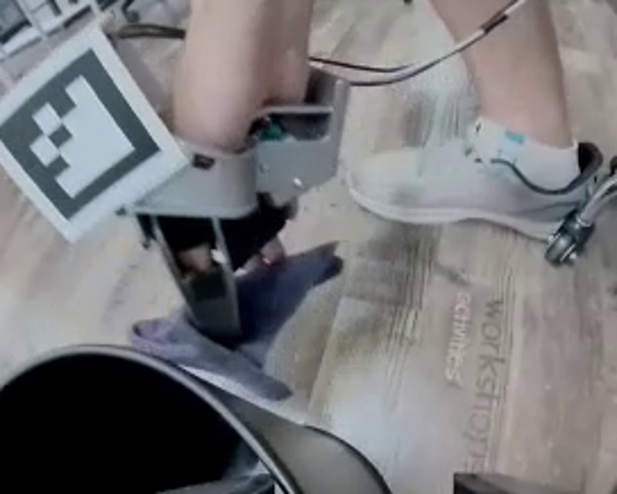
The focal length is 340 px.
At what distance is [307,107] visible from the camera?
0.605ft

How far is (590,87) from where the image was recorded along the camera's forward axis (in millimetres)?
512

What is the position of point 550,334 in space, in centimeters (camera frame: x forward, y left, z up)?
(29.7, -25.4, -8.6)

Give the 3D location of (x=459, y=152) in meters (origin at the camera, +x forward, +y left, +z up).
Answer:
(0.357, -0.163, 0.110)

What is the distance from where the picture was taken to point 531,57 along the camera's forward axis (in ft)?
0.852

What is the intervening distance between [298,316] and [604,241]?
0.398m

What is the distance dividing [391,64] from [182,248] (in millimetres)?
631

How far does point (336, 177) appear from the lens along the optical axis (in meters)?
0.501

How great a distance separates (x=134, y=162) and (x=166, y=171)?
0.043ft

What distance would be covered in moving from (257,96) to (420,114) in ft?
1.493

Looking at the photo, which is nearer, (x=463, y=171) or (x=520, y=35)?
(x=520, y=35)

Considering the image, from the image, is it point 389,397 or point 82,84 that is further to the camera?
point 389,397

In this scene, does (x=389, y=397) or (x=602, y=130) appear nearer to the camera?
(x=389, y=397)

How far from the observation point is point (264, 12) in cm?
14.9

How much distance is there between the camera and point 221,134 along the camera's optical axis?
6.36 inches

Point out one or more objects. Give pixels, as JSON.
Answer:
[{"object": "black trash bin", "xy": [323, 492]}]

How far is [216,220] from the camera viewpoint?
7.05 inches

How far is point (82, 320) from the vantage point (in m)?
0.480
